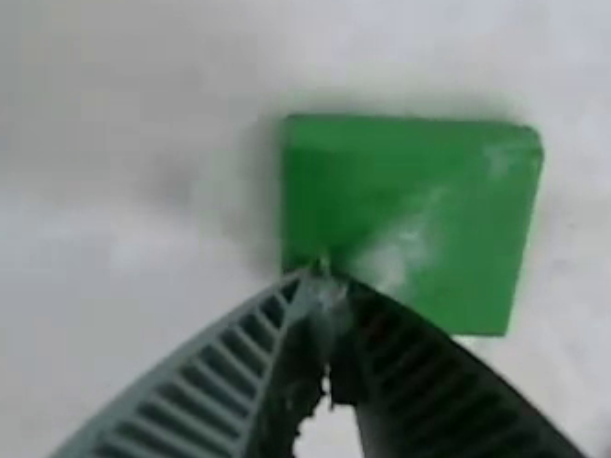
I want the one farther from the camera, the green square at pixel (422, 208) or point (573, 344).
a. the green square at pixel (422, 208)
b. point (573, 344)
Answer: b
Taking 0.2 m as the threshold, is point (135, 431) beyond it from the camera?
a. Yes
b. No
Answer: b
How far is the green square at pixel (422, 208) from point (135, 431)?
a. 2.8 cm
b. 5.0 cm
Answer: b
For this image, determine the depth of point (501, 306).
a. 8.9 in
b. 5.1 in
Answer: b
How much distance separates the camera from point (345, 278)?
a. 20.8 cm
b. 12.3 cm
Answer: b
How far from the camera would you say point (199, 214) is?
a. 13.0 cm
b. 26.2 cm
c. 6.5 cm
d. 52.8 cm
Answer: a
